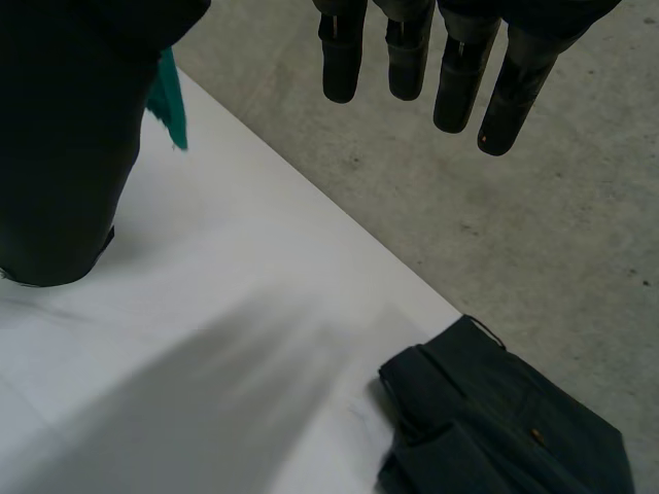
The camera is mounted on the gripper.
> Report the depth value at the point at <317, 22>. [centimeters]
63.4 cm.
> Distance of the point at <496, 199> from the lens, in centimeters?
Maybe 60.0 cm.
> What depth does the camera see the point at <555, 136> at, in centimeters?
It's 55.7 cm away.
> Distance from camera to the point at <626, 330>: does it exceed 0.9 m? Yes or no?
no
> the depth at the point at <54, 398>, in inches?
That's 7.2 in.
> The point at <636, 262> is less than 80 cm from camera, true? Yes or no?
yes
